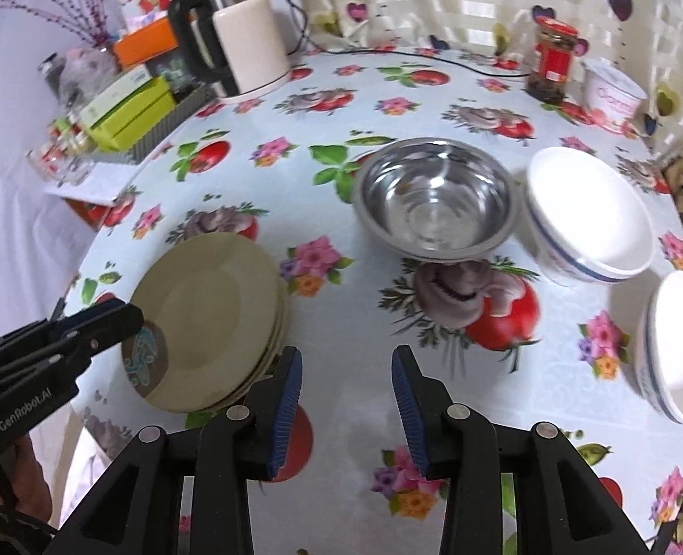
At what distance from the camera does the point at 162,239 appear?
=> 29.8 centimetres
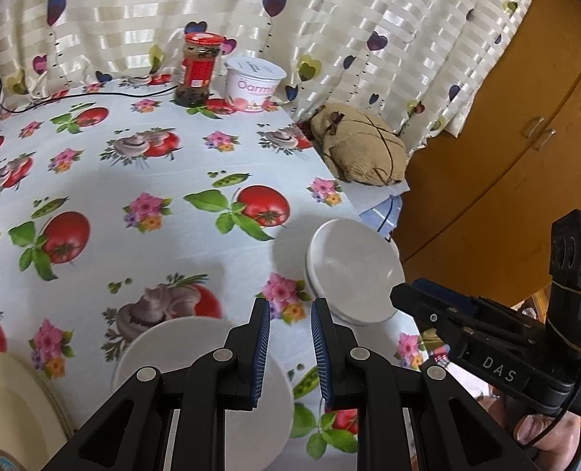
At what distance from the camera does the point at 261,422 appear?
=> 12.7 centimetres
